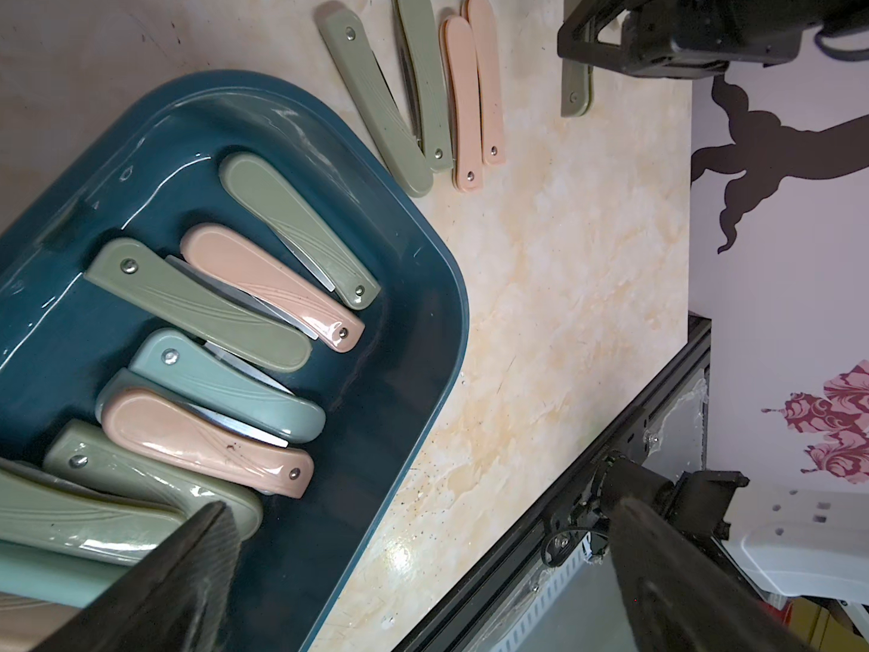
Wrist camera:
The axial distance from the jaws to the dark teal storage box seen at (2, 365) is 61 mm.
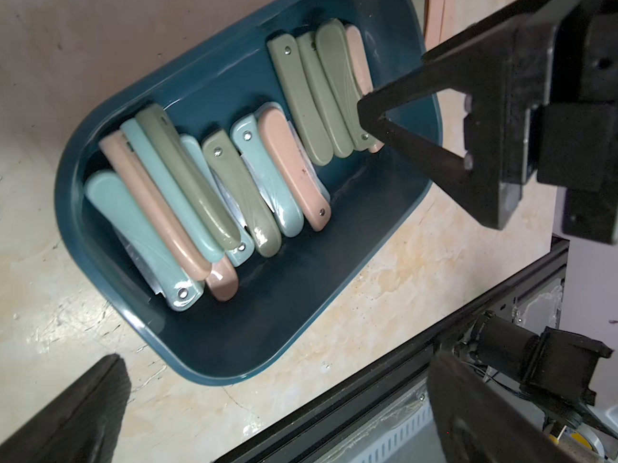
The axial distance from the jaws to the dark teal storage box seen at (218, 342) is 75 mm.
